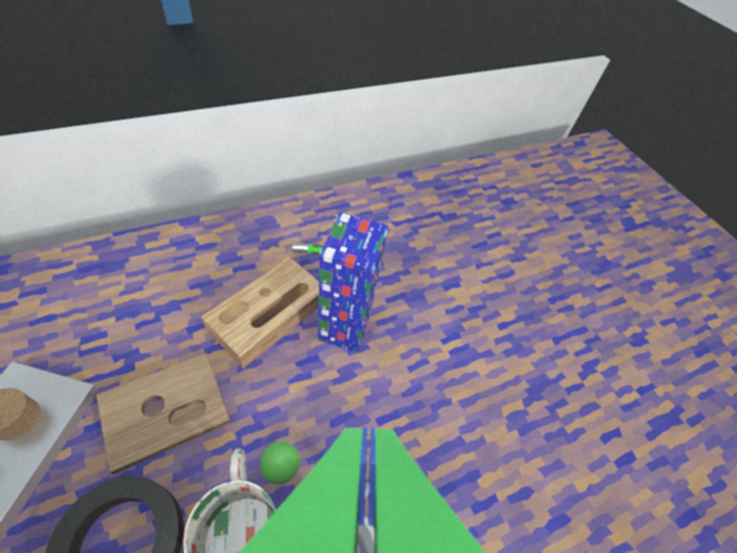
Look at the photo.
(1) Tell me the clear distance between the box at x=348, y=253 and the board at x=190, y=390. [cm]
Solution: 13.7 cm.
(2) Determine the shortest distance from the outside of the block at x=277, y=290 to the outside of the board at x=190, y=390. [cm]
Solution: 2.1 cm.
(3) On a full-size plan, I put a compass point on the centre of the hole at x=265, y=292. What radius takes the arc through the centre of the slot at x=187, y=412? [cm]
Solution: 17.2 cm.
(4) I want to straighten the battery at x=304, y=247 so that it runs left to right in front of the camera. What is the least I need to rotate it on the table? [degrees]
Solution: 0 deg.
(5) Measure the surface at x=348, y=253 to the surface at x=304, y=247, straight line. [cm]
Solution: 23.8 cm.
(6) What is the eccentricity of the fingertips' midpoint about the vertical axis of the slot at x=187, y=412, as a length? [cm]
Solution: 21.7 cm.
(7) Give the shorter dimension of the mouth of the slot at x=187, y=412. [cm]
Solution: 2.2 cm.
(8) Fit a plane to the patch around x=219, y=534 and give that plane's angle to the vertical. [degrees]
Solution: 90 deg.
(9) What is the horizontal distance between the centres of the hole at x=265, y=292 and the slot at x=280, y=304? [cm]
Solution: 2.9 cm.
